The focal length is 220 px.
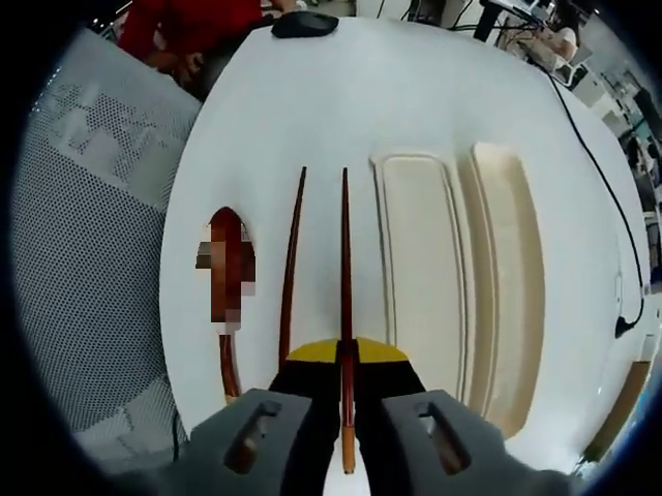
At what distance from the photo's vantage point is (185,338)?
0.13 m

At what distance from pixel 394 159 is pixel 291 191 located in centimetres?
7.9

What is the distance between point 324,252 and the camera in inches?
5.45

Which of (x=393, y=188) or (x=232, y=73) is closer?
(x=393, y=188)

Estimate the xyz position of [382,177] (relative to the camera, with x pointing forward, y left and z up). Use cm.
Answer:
(14.7, -2.8, 4.6)

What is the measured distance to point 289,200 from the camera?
0.481 feet

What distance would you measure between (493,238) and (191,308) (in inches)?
8.84

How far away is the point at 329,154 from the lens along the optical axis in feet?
0.50

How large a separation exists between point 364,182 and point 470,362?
14.9 cm

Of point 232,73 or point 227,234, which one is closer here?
point 227,234

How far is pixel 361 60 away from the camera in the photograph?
0.593 feet

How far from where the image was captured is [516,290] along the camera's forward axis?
0.394 ft

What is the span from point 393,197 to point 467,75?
21.6cm

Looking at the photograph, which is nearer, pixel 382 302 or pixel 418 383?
pixel 418 383

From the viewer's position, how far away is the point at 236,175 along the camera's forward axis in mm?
153

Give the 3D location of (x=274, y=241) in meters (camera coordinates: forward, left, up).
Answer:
(0.141, 0.045, 0.001)

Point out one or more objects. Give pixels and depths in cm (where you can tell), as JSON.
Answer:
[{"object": "wooden spoon", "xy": [228, 299], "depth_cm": 12.6}, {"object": "cream cutlery case", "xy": [419, 270], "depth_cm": 13.3}, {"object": "computer mouse", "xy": [305, 24]}, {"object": "dark wooden chopstick", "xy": [345, 259], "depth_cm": 13.5}, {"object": "white table", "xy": [309, 93], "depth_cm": 16.9}]

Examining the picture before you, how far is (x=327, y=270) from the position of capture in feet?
0.45
